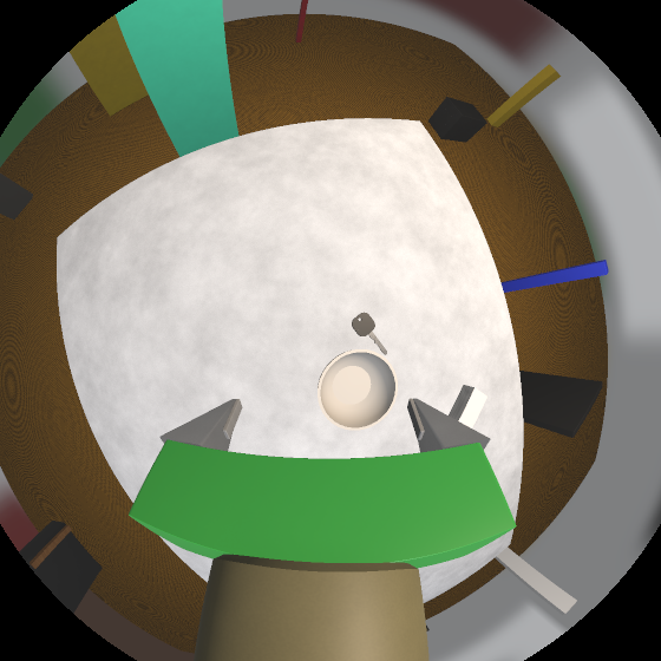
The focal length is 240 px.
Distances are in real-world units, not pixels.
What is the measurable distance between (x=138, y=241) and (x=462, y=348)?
0.454 meters

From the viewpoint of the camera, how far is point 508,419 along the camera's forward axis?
31.8cm

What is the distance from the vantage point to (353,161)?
27.0cm

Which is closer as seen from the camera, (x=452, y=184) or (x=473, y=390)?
(x=473, y=390)

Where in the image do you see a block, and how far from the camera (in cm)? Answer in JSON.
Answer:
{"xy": [468, 405], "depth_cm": 27.0}

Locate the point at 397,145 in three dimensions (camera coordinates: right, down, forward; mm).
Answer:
(104, -289, 284)

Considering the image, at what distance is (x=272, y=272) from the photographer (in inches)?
9.86

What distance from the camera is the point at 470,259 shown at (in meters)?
0.301

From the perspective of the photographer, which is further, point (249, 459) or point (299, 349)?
point (299, 349)

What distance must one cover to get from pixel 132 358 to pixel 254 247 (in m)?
0.201

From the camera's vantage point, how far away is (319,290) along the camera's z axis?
0.852 ft

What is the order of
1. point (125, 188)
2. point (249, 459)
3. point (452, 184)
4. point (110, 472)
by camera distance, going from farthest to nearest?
point (110, 472) → point (452, 184) → point (125, 188) → point (249, 459)

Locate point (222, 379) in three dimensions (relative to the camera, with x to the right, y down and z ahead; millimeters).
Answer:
(-118, 54, 239)

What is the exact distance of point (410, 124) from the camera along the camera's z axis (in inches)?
11.49

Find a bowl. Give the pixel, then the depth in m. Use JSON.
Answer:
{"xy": [357, 390], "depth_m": 0.262}

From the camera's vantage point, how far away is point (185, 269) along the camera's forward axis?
0.232 m

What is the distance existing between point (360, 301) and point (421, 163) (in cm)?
25.6

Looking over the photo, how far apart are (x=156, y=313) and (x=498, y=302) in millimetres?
478

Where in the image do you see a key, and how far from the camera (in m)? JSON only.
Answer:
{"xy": [366, 328], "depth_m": 0.266}

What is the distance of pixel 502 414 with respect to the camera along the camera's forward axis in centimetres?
31.4
